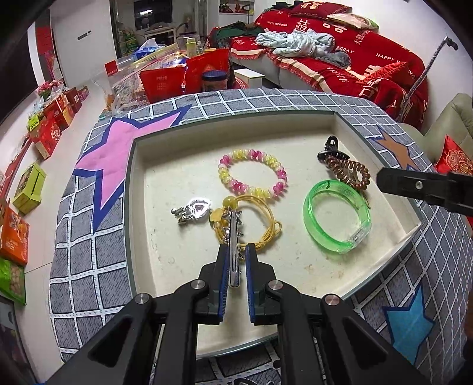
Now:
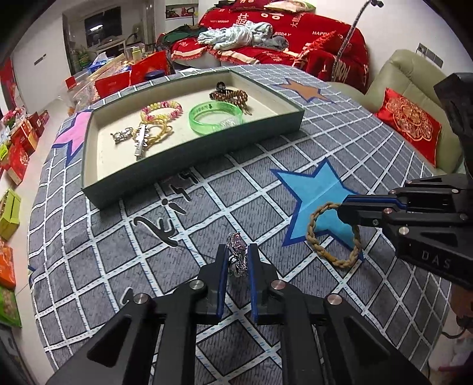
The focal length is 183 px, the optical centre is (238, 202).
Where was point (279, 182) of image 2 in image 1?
[386, 323]
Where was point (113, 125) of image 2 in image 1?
[169, 170]
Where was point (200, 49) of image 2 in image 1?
[258, 50]
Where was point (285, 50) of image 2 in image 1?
[348, 69]
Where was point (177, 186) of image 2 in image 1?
hidden
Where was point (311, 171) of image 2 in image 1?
[409, 302]
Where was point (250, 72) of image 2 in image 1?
[341, 108]
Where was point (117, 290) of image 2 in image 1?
out of view
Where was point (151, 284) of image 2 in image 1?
out of view
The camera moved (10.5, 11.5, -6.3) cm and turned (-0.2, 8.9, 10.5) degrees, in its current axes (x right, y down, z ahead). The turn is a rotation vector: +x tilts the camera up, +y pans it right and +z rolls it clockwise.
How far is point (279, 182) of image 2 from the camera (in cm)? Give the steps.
Match in image 1: (386, 323)
Lens distortion: too large to triangulate
Depth ≈ 19.1 cm
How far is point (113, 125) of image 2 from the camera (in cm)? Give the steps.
Match in image 1: (169, 170)
Lens distortion: too large to triangulate
Depth ≈ 23.9 cm
